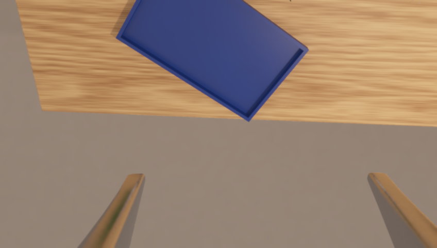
distance from point (413, 140) to the tray @ (215, 48)?
About 4.0 ft apart.

From the camera, how far is point (165, 171)?
I'd say 5.1 ft.

Seen from the camera, which is farther off, point (315, 1) or point (413, 140)?
Point (413, 140) is the more distant one.

I need to know which is nearer the camera, point (35, 236) or point (65, 101).
Point (65, 101), I think.

Is the separation between point (308, 169) and the camera under 7 ft? (yes/no)
Yes.

